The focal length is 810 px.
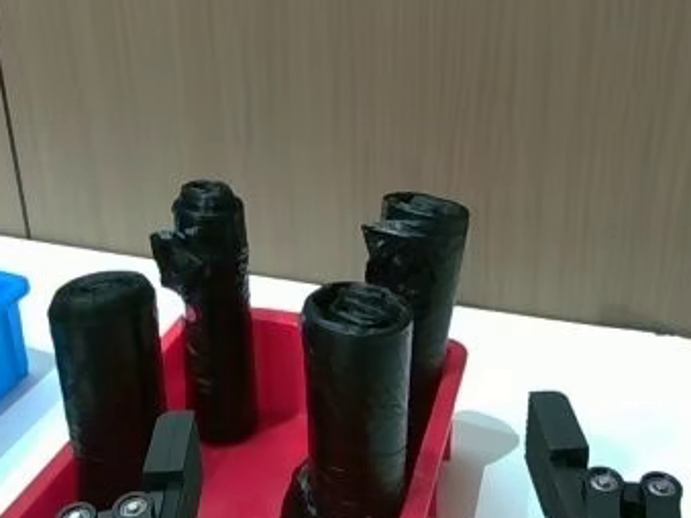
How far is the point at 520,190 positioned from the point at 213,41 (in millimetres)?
266

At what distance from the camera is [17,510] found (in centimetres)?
36.4

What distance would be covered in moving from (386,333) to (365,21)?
1.085 ft

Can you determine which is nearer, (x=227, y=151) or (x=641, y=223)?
(x=641, y=223)

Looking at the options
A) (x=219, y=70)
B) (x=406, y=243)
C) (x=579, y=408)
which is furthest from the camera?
(x=219, y=70)

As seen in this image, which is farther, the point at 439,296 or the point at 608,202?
the point at 608,202

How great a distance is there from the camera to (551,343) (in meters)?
0.611

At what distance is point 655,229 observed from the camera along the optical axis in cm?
58.2

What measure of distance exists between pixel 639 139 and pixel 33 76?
504 millimetres

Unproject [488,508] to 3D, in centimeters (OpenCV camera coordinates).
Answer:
(8.0, 13.9, 46.8)

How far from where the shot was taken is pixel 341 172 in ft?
2.102

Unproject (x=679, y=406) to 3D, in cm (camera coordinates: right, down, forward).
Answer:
(22.1, 9.7, 54.2)

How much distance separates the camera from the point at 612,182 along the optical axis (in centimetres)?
57.6

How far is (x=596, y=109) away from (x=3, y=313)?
0.425 metres

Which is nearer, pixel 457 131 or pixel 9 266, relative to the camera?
pixel 457 131

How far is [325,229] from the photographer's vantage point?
66.9 centimetres

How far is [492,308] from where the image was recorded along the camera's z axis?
0.654 meters

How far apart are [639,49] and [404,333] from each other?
12.53 inches

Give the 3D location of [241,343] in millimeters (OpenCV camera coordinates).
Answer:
(-61, 49, 479)

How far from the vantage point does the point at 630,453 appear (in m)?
0.503

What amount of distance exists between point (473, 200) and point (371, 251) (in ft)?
0.703

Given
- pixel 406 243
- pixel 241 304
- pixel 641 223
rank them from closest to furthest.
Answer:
pixel 406 243
pixel 241 304
pixel 641 223

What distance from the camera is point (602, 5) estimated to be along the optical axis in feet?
1.713
